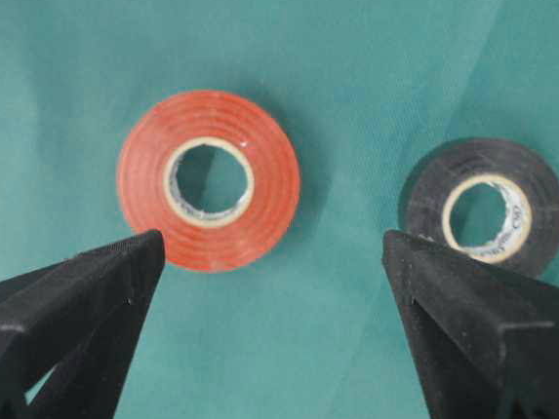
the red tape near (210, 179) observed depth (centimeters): 27
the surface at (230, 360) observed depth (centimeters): 28
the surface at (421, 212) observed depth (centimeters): 25
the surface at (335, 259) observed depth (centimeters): 28
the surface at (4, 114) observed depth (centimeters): 26
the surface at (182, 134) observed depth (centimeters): 25
